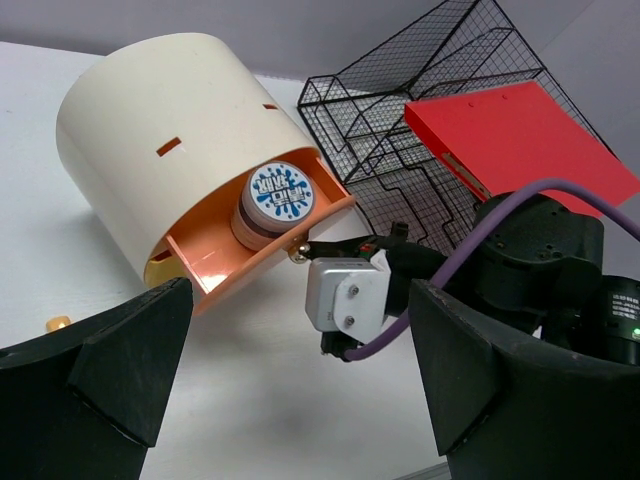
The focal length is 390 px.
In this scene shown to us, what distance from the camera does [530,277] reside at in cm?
22.4

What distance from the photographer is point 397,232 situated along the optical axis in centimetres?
34.4

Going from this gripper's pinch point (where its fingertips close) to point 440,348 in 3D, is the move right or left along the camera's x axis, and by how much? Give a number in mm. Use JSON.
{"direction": "right", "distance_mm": 42}

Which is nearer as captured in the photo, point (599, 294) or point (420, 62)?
point (599, 294)

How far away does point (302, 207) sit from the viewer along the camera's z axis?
349 millimetres

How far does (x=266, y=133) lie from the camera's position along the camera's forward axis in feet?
1.190

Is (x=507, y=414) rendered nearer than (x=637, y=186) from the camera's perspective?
Yes

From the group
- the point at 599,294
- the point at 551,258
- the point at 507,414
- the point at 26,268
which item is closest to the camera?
the point at 507,414

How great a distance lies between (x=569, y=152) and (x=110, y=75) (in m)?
0.592

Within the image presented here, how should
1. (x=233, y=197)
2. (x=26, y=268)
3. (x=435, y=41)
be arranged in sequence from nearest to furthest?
(x=233, y=197) < (x=26, y=268) < (x=435, y=41)

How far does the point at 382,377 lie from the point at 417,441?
0.329ft

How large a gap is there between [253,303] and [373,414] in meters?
0.231

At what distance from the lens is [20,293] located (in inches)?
17.97

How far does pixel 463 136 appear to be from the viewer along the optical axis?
19.49 inches

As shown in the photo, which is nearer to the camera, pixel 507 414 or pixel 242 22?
pixel 507 414

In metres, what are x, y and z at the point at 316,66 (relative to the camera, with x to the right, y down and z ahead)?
(0.008, -0.347, 0.765)

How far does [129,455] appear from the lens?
0.334 feet

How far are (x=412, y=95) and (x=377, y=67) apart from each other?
0.128 meters

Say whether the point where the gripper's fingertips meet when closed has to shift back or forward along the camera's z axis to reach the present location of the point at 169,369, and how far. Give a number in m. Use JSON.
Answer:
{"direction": "back", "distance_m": 0.020}

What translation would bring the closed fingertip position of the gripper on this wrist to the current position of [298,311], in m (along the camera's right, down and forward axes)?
(-0.015, 0.082, 0.426)

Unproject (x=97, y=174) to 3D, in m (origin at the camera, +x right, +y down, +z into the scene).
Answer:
(-0.198, -0.064, 0.359)

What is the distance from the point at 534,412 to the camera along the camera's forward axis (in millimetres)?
64

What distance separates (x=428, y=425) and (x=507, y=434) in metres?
0.571

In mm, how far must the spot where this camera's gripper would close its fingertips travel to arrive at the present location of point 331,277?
87

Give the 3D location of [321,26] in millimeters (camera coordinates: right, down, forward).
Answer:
(16, -382, 685)

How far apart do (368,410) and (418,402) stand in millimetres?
86

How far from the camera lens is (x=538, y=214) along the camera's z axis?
232mm
